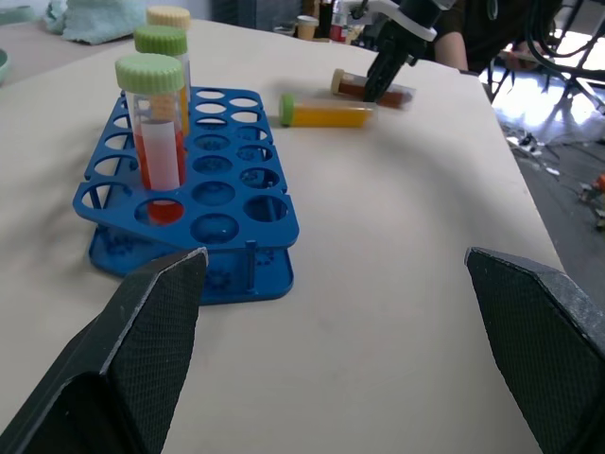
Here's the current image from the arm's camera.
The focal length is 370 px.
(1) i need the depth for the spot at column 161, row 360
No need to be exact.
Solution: approximately 3 in
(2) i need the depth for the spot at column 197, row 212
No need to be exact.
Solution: approximately 9 in
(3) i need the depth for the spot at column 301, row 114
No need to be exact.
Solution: approximately 17 in
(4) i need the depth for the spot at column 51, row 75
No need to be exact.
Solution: approximately 18 in
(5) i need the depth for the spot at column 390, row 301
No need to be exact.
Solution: approximately 10 in
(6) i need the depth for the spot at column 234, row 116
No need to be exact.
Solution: approximately 16 in
